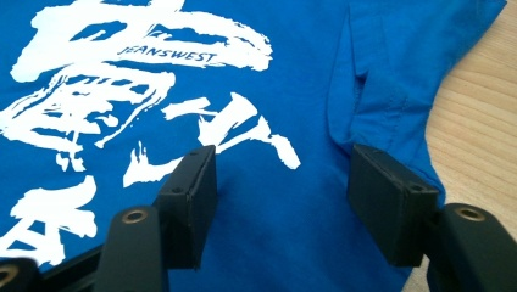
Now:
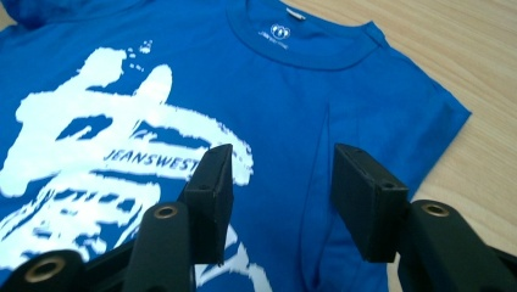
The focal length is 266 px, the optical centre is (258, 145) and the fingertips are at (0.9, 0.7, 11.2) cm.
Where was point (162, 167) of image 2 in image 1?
[177, 58]
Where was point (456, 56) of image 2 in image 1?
out of view
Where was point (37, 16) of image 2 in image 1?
out of view
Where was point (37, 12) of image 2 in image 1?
out of view
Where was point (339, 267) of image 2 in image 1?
[372, 133]
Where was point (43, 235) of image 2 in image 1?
[54, 115]
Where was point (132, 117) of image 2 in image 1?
[146, 22]
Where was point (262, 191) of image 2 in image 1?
[283, 72]
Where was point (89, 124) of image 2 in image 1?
[103, 29]
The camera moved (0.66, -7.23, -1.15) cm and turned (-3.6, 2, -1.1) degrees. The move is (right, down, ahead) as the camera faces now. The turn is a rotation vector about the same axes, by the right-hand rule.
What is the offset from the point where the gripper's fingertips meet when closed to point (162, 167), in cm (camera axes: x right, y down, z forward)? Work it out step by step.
Same point in image 1: (177, 58)
Lens distortion: small
Without the rotation = (177, 58) rotated by (3.6, -2, 1.1) degrees = (167, 36)
Disparity in y = 36 - 167 = -131 px
Pixels from centre = 36 - 145 = -109 px
Depth = (focal length * move down - pixels from centre * move ahead) / disparity = (266 * (-7.23) - (-109) * (-1.15)) / (-131) = (-1923.18 - 125.35) / (-131) = -2048.53 / (-131) = 15.6 cm
Right of the camera = (x - centre x) * depth / focal length = (162 - 258) * 15.6 / 266 = -5.6 cm
Down from the camera = (y - centre y) * depth / focal length = (167 - 145) * 15.6 / 266 = 1.3 cm
Offset = (right, down, depth) - fingertips = (-5.6, 1.3, 15.6) - (0.9, 0.7, 11.2) = (-6.5, 0.6, 4.4) cm
If I closed now, would that point be between the fingertips? no
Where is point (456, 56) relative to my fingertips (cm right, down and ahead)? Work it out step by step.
Same point in image 1: out of view, so can't triangulate
Estimated depth: about 21.0 cm
Right of the camera: about 15.9 cm
Down from the camera: about -7.1 cm
Offset = (right, down, depth) - fingertips = (15.9, -7.1, 21.0) - (0.9, 0.7, 11.2) = (15.0, -7.8, 9.8) cm
If I closed now, would that point be between the fingertips? no
